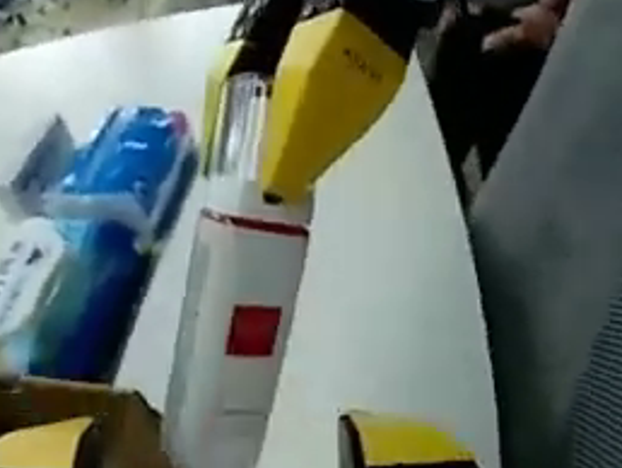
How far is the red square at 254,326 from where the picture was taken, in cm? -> About 14.0 cm.
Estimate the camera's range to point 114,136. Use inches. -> About 16.1 in.
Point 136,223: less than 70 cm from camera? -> Yes.
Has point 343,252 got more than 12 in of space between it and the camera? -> Yes.
